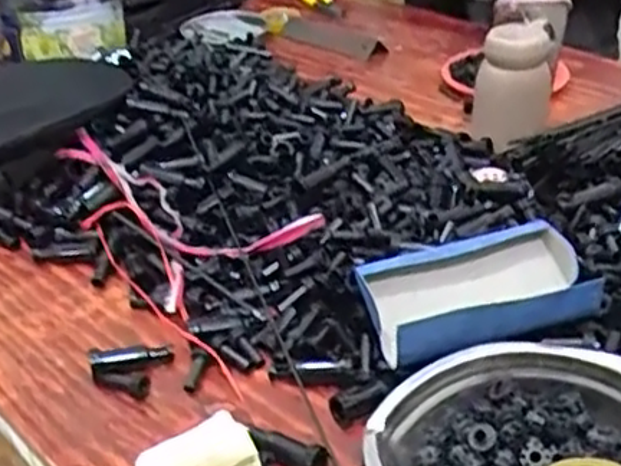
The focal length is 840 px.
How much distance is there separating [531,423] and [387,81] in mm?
765

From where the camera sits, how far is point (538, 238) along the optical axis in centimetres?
69.6

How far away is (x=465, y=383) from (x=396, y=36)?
3.147 ft

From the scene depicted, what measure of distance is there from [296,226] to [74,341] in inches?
8.68

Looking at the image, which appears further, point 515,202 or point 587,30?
point 587,30

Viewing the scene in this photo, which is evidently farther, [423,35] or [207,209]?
[423,35]

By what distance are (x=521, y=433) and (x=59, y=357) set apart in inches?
15.20

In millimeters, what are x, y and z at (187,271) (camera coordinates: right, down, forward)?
(-111, 35, 755)

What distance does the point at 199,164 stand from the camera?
0.865 m

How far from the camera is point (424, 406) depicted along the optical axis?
0.577m

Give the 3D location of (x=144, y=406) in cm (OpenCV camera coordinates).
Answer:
(-12.9, 13.4, 64.6)

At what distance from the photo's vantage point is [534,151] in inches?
35.04

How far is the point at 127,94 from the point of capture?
0.967 m

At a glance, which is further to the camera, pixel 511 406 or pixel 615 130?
pixel 615 130

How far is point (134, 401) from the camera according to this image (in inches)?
25.52

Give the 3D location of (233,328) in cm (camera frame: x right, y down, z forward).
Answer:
(-6.5, 8.1, 70.4)

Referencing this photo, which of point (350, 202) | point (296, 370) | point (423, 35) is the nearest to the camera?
point (296, 370)

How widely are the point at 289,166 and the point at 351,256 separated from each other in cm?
18.8

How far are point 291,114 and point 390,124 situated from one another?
4.62 inches

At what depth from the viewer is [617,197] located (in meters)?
0.775

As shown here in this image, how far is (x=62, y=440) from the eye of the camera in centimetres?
62.9

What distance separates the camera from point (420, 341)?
59.3 centimetres

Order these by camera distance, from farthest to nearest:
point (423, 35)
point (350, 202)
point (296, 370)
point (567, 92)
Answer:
point (423, 35), point (567, 92), point (350, 202), point (296, 370)
